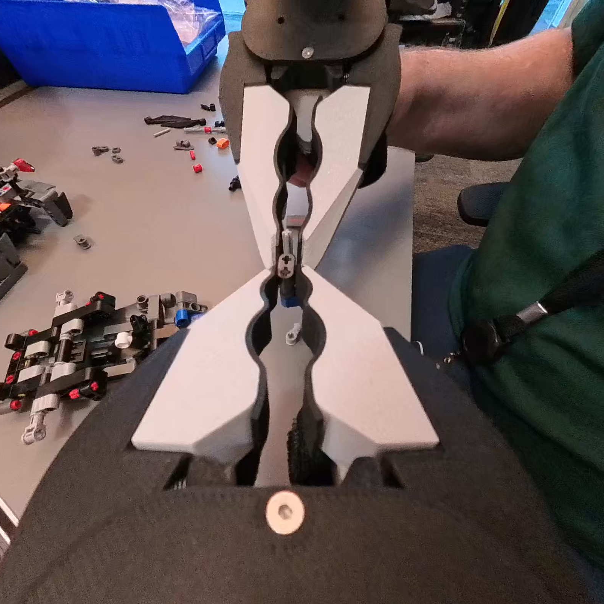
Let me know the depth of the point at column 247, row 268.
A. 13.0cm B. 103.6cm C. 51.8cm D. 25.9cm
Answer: D
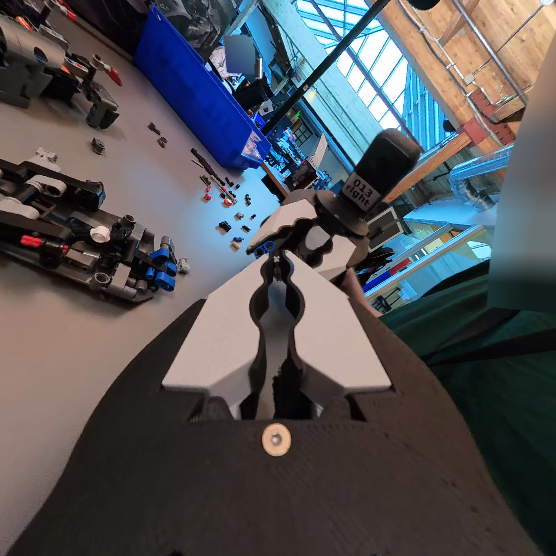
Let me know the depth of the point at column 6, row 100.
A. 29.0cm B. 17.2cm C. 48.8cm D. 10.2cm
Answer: B
